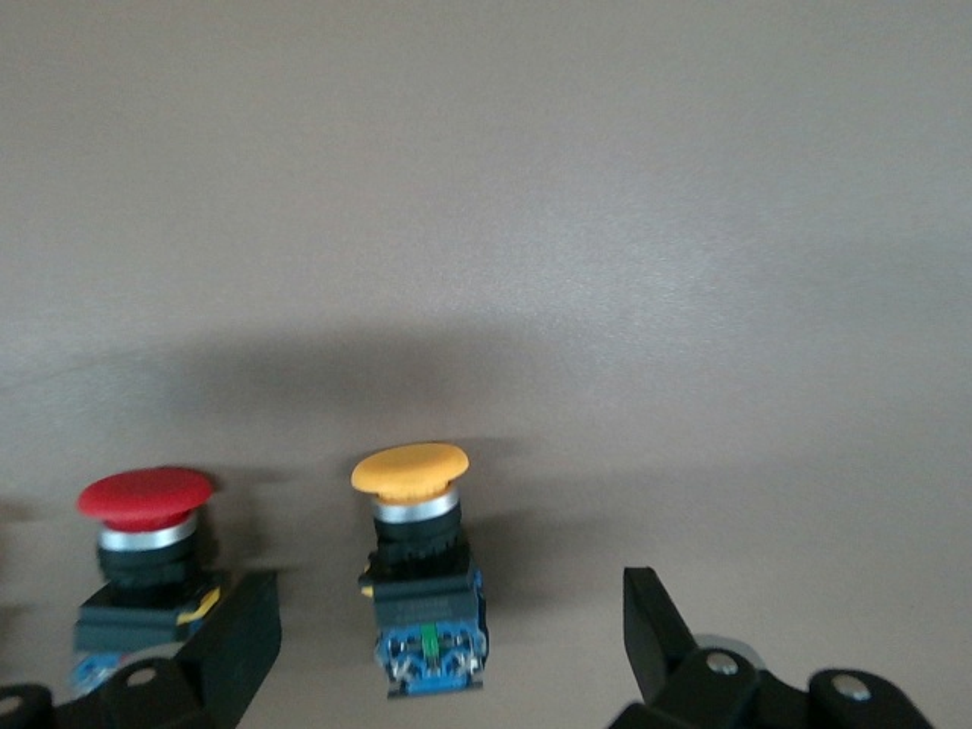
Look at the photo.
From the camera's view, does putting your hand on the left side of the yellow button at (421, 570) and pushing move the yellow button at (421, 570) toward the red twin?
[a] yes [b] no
b
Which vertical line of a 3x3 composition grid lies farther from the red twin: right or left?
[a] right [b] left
a
